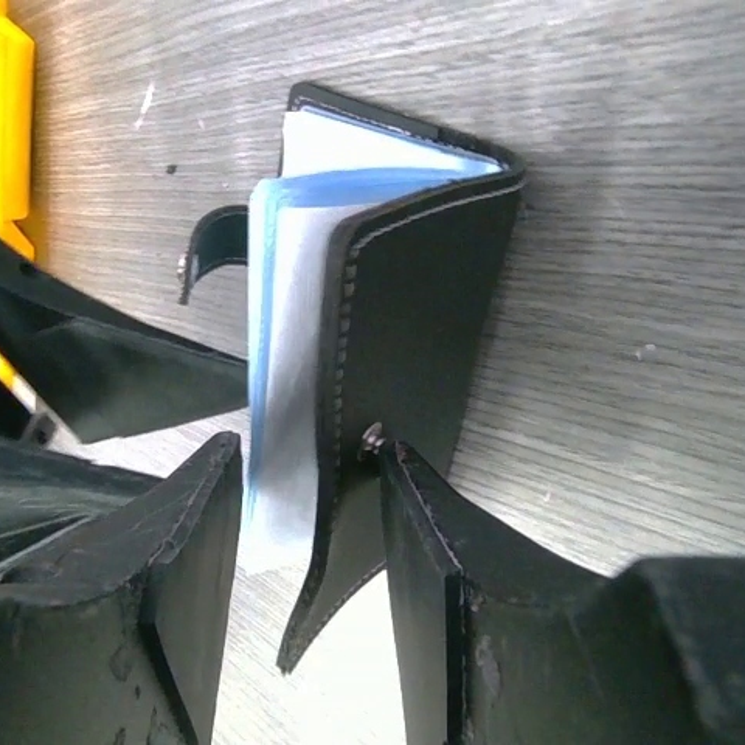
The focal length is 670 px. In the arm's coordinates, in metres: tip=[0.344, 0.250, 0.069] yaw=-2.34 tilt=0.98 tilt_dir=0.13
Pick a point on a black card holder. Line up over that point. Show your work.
Black card holder: pixel (413, 263)
Going straight down, the gripper lands at: (444, 402)
Offset right in the picture ≈ 0.020 m (measured parallel to the ground, though from here the point appears left of the landing spot)
Offset up in the picture ≈ 0.044 m
Picture right, in the arm's axes = (cos(yaw), sin(yaw)) = (cos(-2.34), sin(-2.34)) = (-0.696, -0.718)
Picture up, in the arm's axes = (-sin(yaw), cos(yaw)) = (0.718, -0.696)
Move = offset right × picture right + offset up × picture up = 0.020 × (-0.696, -0.718) + 0.044 × (0.718, -0.696) = (0.018, -0.045) m
Target = tip + move = (0.344, 0.250) + (0.018, -0.045) = (0.362, 0.205) m
Length of the move = √(0.018² + (-0.045)²) = 0.048 m
Already lined up (within 0.02 m)? 0.048 ≥ 0.02, so no
